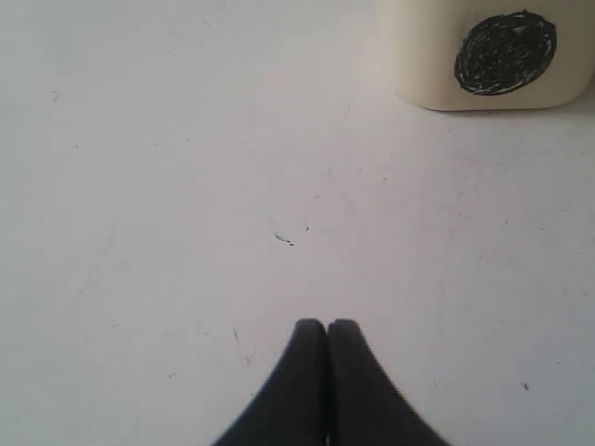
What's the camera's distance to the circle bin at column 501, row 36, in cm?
I'd say 36.3 centimetres.

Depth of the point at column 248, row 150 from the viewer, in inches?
Maybe 15.2 inches.

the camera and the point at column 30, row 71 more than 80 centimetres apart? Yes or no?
no

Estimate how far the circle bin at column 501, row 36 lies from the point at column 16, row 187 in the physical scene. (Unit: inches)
Approximately 13.0 inches.

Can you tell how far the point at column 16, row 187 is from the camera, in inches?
About 14.3 inches.

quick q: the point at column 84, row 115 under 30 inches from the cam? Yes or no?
yes

